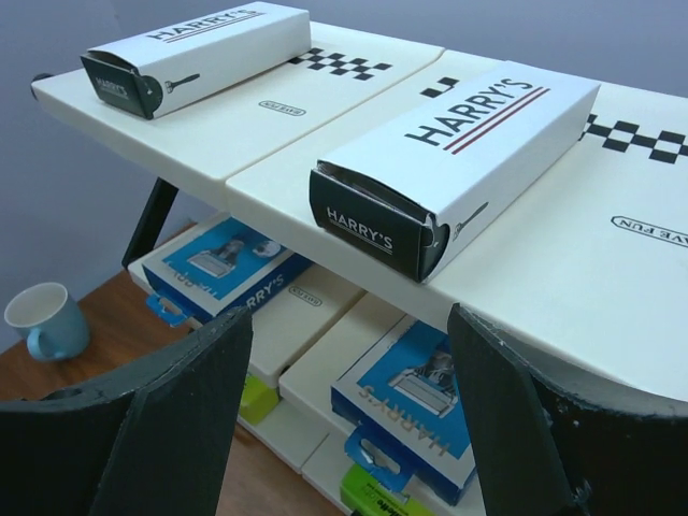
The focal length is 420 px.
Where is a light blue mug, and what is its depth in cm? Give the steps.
Location: (44, 314)
Edge pixels: (25, 290), (73, 356)
Apparent size = √((73 − 25)² + (356 − 290)²) = 82 px
Actual size ≈ 12.0 cm
Distance from the camera = focal length × actual size / apparent size = 420 × 12.0 / 82 = 61.5 cm
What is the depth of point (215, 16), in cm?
32.1
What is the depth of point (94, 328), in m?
0.699
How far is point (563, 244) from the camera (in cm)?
17.9
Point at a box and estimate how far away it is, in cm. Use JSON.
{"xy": [161, 70], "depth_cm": 26.3}
